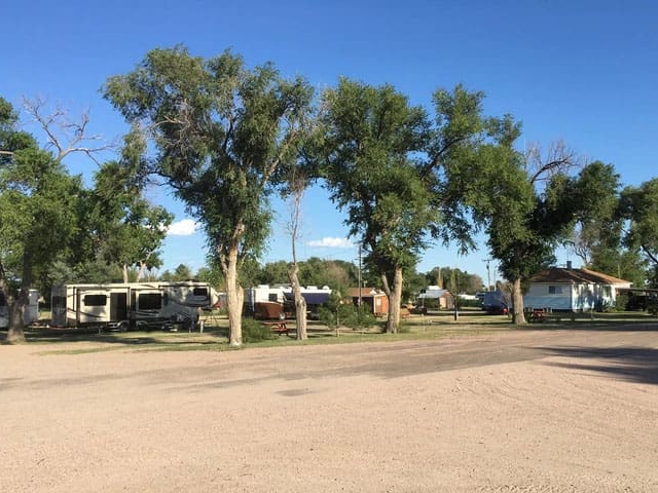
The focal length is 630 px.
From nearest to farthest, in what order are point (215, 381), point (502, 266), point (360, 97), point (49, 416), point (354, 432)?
point (354, 432) < point (49, 416) < point (215, 381) < point (360, 97) < point (502, 266)

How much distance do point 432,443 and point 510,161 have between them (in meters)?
31.0

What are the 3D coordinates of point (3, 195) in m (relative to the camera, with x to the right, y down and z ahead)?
(-13.43, -2.10, 26.34)

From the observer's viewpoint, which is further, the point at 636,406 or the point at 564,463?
the point at 636,406

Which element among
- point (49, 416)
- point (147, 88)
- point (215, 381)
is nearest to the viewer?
point (49, 416)

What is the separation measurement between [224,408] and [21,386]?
19.9 ft

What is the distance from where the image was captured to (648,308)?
61.2 metres

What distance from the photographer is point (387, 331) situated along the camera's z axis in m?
34.2

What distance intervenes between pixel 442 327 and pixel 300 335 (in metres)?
14.3

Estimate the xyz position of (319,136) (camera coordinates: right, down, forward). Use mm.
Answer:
(-373, -4256, 24266)

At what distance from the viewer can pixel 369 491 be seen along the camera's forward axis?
5907 mm

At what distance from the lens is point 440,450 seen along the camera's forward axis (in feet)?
24.4

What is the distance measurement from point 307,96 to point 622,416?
1701 centimetres

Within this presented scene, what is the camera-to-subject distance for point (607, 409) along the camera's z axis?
32.6 ft

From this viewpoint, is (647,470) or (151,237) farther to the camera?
(151,237)

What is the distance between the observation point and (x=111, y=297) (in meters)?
37.8

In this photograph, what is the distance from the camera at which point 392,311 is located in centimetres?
3461

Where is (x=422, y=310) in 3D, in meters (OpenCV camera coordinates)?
(9.61, 6.63, 64.78)

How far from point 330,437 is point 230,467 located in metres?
1.77

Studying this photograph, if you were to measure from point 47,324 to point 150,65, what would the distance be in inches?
1074

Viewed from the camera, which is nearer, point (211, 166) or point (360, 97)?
point (211, 166)

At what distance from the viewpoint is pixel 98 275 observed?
70.1 meters

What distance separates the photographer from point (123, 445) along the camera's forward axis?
7941mm
